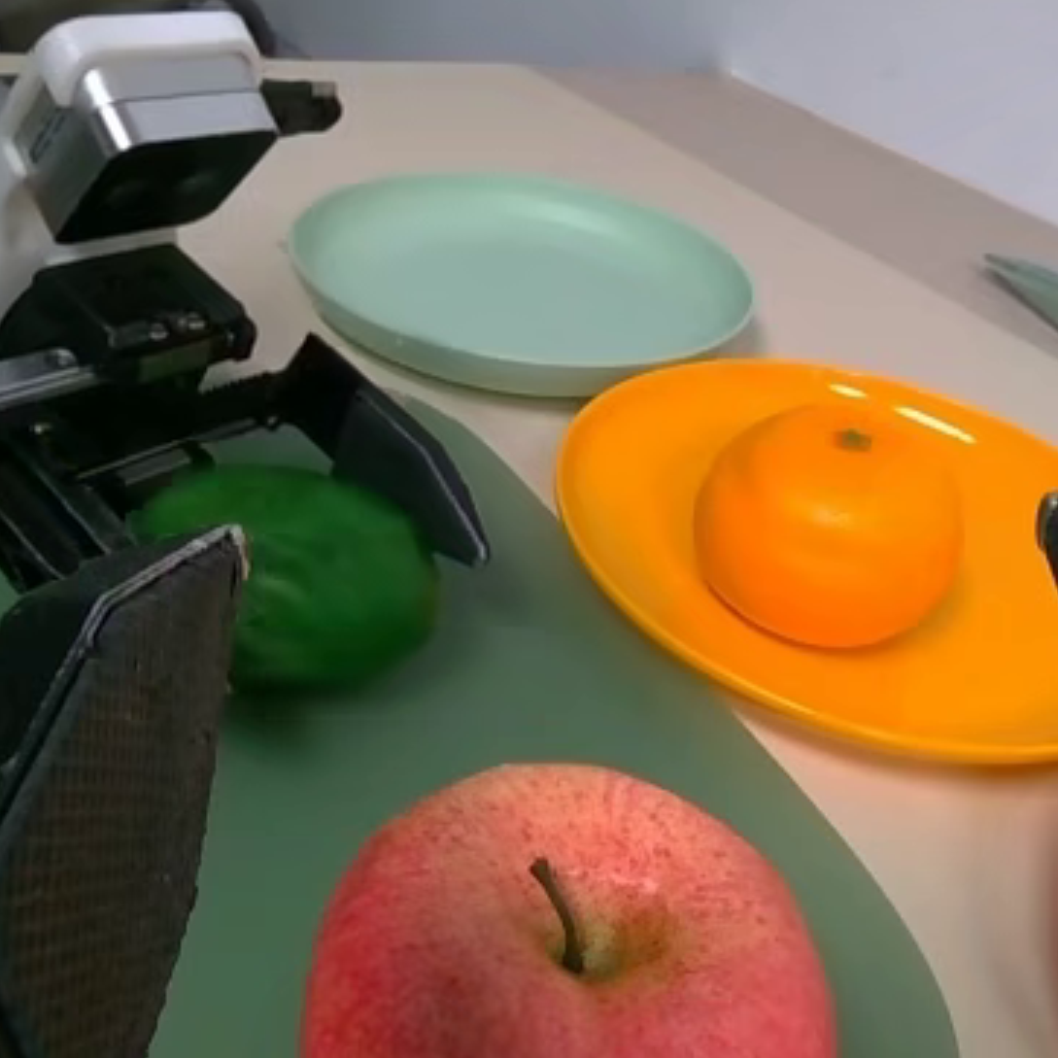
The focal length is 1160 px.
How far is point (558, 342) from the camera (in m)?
0.47
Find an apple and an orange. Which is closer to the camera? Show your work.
Apple: pixel (566, 989), depth ≈ 14.9 cm
Orange: pixel (826, 514), depth ≈ 30.9 cm
Compare the depths: 14.9 < 30.9
Closer to the camera: apple
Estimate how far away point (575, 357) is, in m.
0.46
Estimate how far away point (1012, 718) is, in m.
0.30
